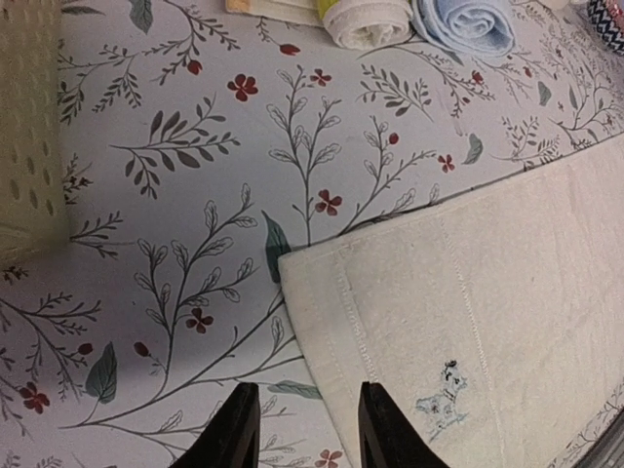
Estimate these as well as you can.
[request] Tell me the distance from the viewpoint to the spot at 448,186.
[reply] about 7 in
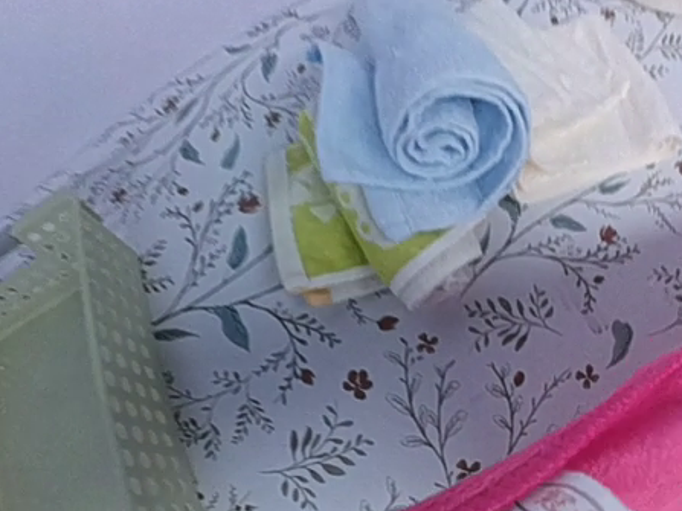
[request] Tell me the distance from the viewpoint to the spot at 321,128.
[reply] about 10 in
